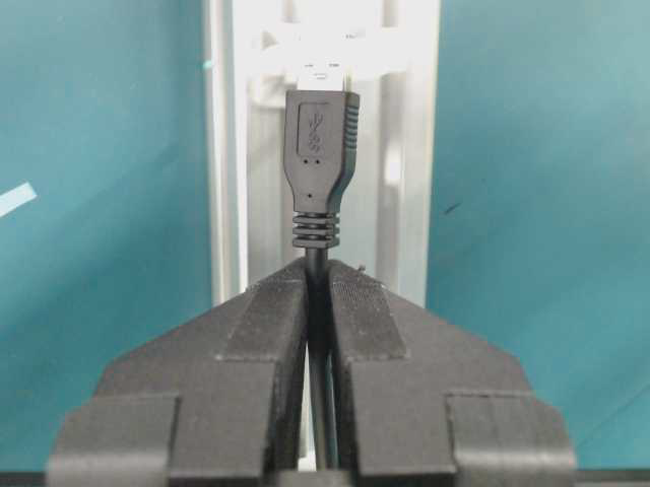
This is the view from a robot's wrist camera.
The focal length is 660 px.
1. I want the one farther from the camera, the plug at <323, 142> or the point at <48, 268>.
point at <48, 268>
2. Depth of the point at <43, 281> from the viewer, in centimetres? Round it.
18
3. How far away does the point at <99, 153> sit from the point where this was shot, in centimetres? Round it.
18
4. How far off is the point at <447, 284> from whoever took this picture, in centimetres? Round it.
25
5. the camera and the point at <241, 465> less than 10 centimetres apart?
Yes.
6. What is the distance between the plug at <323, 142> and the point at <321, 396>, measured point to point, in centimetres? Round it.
5
